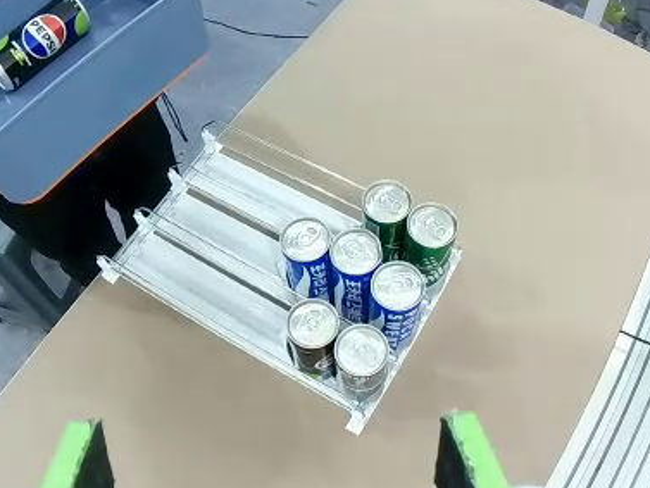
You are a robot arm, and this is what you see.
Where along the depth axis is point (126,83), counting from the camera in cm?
58.2 cm

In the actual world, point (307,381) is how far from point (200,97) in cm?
163.7 cm

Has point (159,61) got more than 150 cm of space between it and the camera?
no

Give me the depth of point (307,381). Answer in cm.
67.9 cm

